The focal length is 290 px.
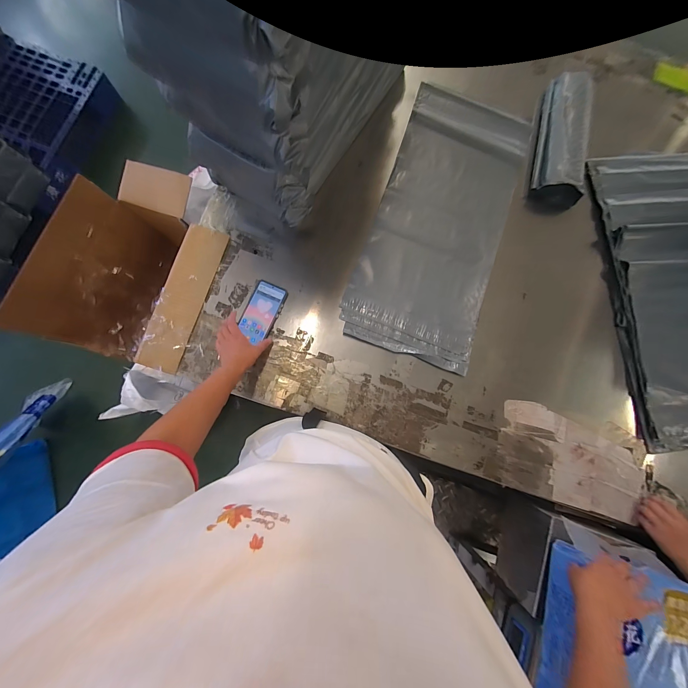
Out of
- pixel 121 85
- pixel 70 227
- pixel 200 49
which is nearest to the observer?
pixel 200 49

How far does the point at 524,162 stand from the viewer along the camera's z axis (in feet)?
2.751

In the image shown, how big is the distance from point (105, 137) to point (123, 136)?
0.125m

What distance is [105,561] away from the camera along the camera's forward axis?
175 mm

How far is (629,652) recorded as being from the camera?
493 mm

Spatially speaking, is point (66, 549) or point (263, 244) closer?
point (66, 549)

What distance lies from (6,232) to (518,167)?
6.880ft

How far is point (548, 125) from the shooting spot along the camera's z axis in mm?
814

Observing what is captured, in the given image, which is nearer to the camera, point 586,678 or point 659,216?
point 586,678

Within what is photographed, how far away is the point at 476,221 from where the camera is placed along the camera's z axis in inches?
31.07

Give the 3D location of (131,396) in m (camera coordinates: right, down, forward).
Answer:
(-0.800, 0.197, 1.103)

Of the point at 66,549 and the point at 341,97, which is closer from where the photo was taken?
the point at 66,549

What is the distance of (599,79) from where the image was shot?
2.987 feet

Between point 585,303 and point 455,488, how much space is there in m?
0.699

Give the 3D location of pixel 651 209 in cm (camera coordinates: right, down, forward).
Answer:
(83.3, -36.3, 79.4)

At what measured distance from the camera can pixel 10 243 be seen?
1358 mm

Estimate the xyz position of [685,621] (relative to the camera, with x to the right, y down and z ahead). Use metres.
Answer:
(0.595, 0.484, 0.511)

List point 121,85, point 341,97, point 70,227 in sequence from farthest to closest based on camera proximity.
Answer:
point 121,85, point 70,227, point 341,97

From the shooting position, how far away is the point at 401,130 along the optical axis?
81.7cm

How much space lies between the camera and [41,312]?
70.0 centimetres

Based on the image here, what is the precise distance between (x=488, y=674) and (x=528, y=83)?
128.6 cm

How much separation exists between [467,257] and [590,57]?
845mm

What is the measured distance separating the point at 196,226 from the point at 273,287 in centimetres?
24.9
